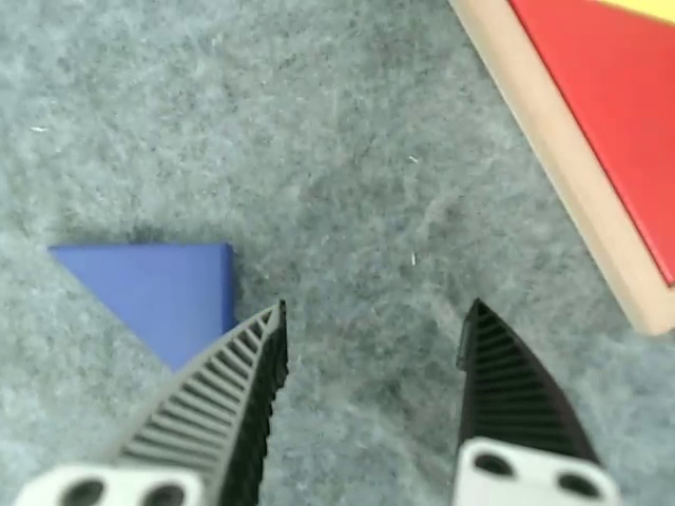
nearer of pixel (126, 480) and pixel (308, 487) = Pixel (126, 480).
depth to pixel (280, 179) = 5.4 in.
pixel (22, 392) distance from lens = 5.3 in.
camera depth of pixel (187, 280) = 4.9 in.
